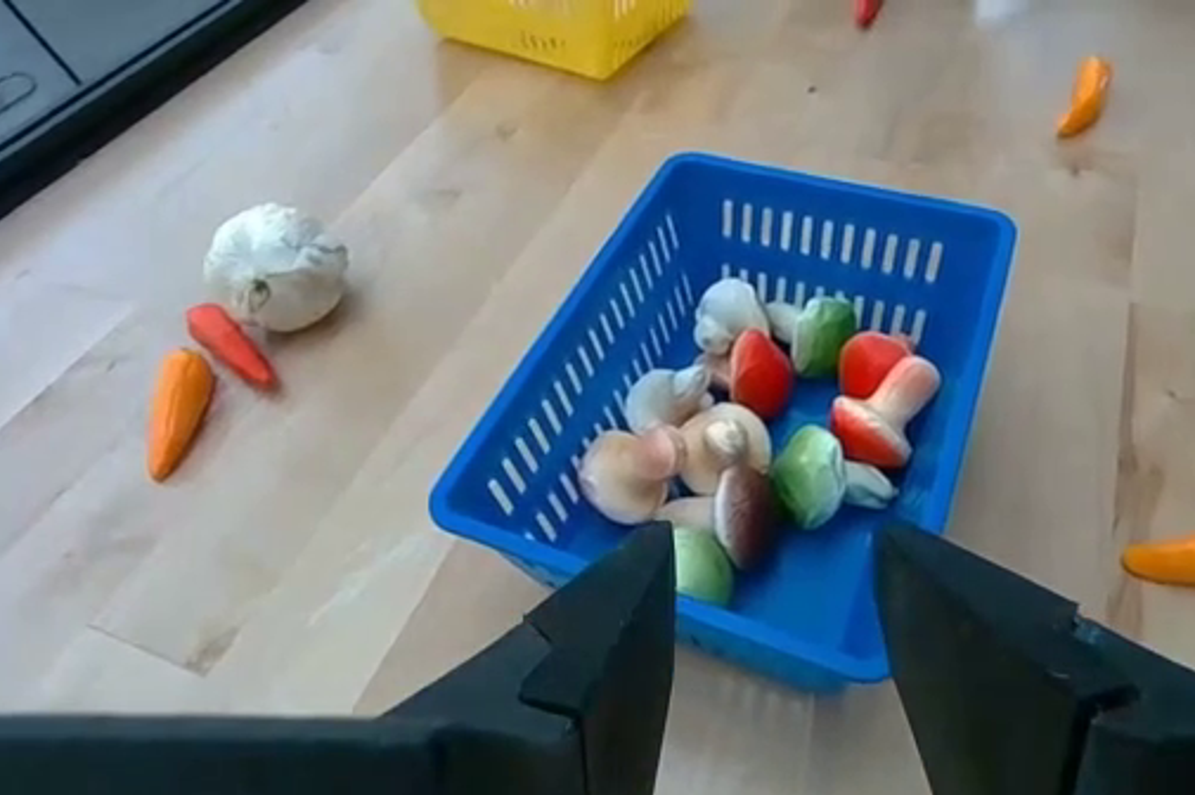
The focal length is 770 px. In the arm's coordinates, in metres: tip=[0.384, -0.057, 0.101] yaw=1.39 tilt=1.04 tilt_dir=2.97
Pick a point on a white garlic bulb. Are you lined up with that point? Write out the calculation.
White garlic bulb: at (275, 261)
Where the gripper would land if lowered vertically: (747, 778)
Error right in the picture ~ -0.165 m
Error up in the picture ~ 0.166 m
Picture right, in the arm's axes = (cos(yaw), sin(yaw)) = (cos(1.39), sin(1.39)) = (0.180, 0.984)
Picture up, in the arm's axes = (-sin(yaw), cos(yaw)) = (-0.984, 0.180)
Move = error right * picture right + error up * picture up = -0.165 * (0.180, 0.984) + 0.166 * (-0.984, 0.180) = (-0.193, -0.132) m
Target = tip + move = (0.384, -0.057) + (-0.193, -0.132) = (0.191, -0.189) m
Length of the move = sqrt((-0.193)**2 + (-0.132)**2) = 0.234 m
Lined up (within 0.02 m)? 0.234 >= 0.02, so no
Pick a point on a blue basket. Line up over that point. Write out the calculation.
Blue basket: at (907, 251)
Where the gripper would land if lowered vertically: (747, 778)
Error right in the picture ~ 0.055 m
Error up in the picture ~ 0.146 m
Picture right, in the arm's axes = (cos(yaw), sin(yaw)) = (cos(1.39), sin(1.39)) = (0.180, 0.984)
Picture up, in the arm's axes = (-sin(yaw), cos(yaw)) = (-0.984, 0.180)
Move = error right * picture right + error up * picture up = 0.055 * (0.180, 0.984) + 0.146 * (-0.984, 0.180) = (-0.134, 0.080) m
Target = tip + move = (0.384, -0.057) + (-0.134, 0.080) = (0.250, 0.023) m
Length of the move = sqrt((-0.134)**2 + 0.080**2) = 0.156 m
Lined up to begin with (within 0.02 m)? 0.156 >= 0.02, so no
